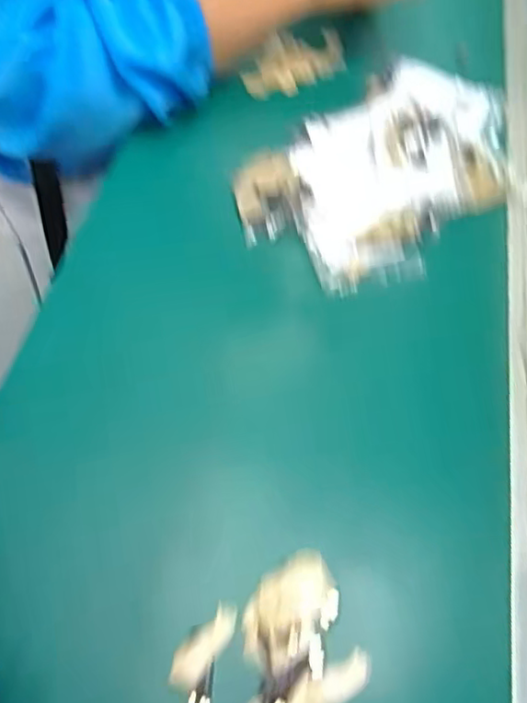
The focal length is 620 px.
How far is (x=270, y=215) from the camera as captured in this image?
44.7 cm

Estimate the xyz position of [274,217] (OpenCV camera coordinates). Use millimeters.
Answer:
(10, -97, 447)

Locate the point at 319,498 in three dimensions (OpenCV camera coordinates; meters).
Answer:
(0.062, 0.154, 0.660)

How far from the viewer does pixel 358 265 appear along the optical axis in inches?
17.36

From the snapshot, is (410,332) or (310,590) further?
(410,332)

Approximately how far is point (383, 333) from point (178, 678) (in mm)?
448

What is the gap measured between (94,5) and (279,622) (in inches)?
16.58

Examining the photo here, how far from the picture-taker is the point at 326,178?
46.0 centimetres

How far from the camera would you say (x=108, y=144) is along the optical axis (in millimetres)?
486

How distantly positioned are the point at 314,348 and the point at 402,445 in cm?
14.3

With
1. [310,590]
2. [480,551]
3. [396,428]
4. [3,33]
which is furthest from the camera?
[396,428]

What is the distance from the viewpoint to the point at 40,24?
43.8cm

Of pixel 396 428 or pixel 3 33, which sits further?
pixel 396 428

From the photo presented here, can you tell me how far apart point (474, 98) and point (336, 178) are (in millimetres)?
176

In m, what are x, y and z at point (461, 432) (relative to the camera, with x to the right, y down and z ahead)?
(0.212, 0.085, 0.651)

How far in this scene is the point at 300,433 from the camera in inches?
26.90

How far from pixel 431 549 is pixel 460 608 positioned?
0.06 meters

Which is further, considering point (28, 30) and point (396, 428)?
point (396, 428)

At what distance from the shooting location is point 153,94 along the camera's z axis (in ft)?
1.53

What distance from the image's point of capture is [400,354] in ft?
2.22

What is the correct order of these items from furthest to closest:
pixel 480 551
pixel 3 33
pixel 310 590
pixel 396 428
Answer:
1. pixel 396 428
2. pixel 480 551
3. pixel 3 33
4. pixel 310 590

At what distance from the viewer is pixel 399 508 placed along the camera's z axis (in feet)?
2.10

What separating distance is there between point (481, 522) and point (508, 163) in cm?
34.5
